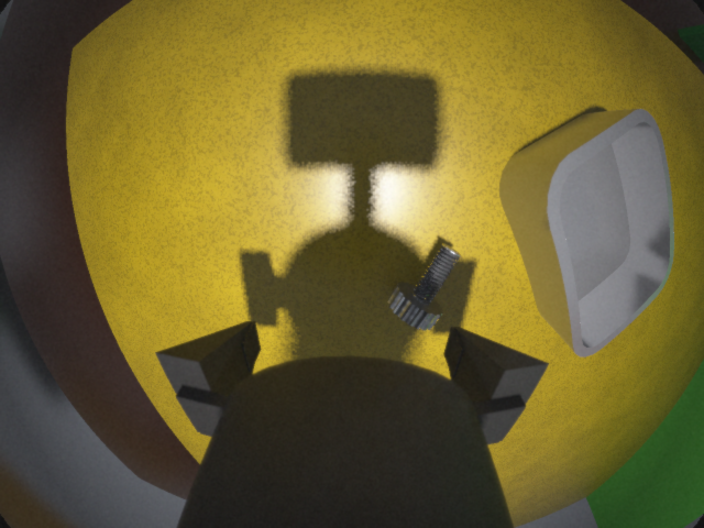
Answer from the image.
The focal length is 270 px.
In this image, the depth of the tray @ (x=593, y=222) is roughly 12.5 cm.
The distance from the camera to the bolt @ (x=420, y=298) is 13.2 cm.
The distance between the camera and the surface at (x=333, y=215) comes out to 13.8 cm.
The picture puts the surface at (x=354, y=117) at a depth of 11.9 cm.
